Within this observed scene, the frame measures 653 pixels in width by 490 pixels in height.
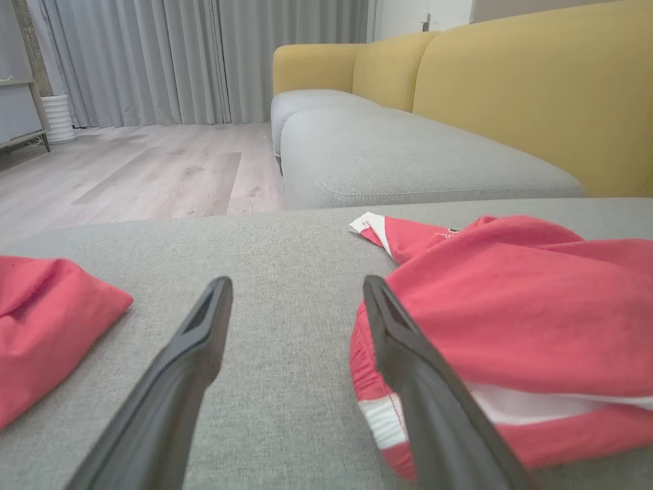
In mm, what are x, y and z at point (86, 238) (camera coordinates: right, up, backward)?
(-271, 8, -351)

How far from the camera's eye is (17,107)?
1.98 meters

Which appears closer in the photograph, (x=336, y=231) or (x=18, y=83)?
(x=336, y=231)

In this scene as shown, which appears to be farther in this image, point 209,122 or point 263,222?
point 209,122

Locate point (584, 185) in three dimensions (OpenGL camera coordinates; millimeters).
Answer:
(552, 127, -752)

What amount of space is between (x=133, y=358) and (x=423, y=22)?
2598mm

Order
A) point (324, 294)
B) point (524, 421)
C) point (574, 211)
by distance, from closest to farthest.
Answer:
point (524, 421)
point (324, 294)
point (574, 211)

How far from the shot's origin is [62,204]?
140.8cm

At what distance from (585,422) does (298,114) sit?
144.2 cm

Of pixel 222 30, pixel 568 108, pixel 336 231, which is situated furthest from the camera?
pixel 222 30

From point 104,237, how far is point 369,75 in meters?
2.23

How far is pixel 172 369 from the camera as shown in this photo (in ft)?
0.22

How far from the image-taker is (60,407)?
0.535 feet

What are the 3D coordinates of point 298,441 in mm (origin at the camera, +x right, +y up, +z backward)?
(-13, -96, -157)

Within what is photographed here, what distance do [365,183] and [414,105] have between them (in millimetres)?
1152

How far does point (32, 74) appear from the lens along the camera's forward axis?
2378 millimetres

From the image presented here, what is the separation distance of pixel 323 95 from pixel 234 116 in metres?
1.78

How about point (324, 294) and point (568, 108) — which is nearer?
point (324, 294)

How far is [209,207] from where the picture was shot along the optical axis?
1410 mm

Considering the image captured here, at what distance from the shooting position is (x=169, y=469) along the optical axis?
0.185 feet

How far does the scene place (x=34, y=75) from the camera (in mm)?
2387

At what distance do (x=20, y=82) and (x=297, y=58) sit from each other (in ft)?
6.27

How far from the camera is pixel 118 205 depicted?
4.586 feet
